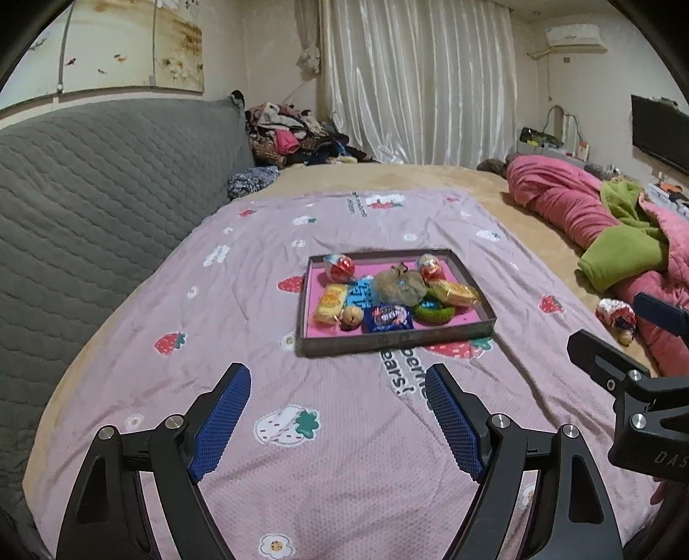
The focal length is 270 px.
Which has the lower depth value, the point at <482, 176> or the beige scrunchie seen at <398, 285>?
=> the beige scrunchie seen at <398, 285>
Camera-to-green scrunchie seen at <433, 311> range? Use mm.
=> 400 millimeters
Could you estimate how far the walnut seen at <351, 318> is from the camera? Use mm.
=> 403 millimeters
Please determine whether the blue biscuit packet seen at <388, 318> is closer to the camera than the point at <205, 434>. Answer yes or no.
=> no
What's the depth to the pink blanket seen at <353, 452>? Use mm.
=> 250 millimeters
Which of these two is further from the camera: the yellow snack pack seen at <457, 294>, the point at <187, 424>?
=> the yellow snack pack seen at <457, 294>
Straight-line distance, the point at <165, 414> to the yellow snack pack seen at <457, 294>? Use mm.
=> 468 millimeters
